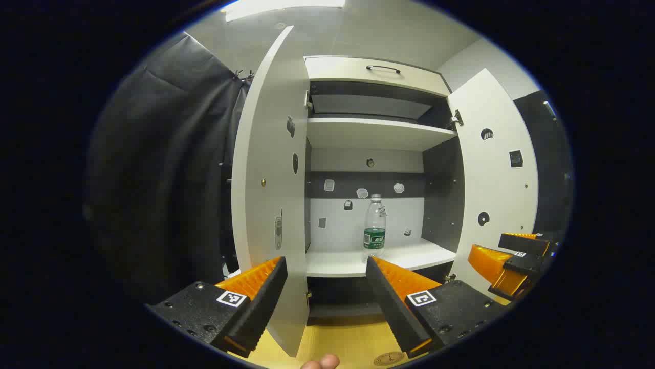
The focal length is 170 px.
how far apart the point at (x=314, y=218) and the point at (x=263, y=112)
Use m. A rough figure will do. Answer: About 0.55 m.
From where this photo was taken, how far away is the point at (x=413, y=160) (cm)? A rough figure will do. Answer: About 64 cm.
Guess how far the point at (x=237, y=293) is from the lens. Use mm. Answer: About 71 mm.
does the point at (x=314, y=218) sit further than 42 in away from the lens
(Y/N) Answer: N.
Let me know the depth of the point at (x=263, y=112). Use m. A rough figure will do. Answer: About 0.13 m.
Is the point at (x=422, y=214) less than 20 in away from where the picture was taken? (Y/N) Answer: N.
